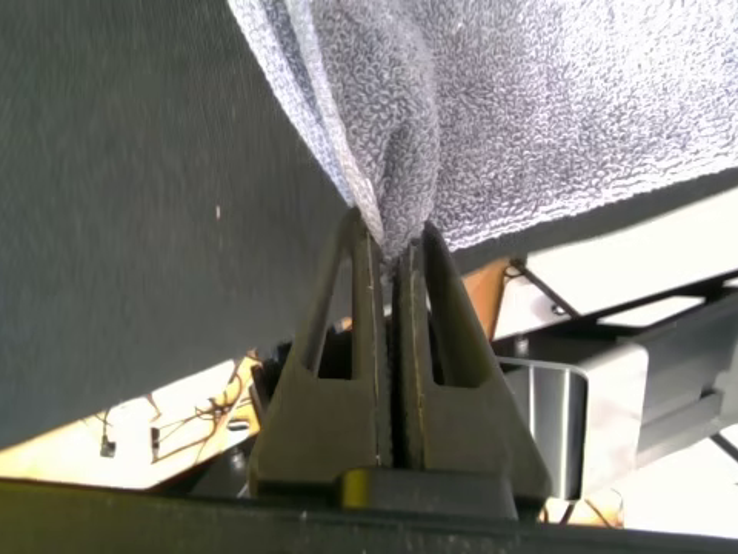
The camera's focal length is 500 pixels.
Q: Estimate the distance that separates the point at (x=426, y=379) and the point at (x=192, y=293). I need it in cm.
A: ~14.4 cm
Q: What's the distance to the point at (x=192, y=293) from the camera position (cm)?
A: ~20.6 cm
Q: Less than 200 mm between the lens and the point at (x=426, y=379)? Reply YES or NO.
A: YES
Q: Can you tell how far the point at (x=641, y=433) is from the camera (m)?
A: ~0.393 m
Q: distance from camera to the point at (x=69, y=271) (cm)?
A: ~17.9 cm
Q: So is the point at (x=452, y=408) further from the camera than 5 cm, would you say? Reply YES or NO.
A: YES
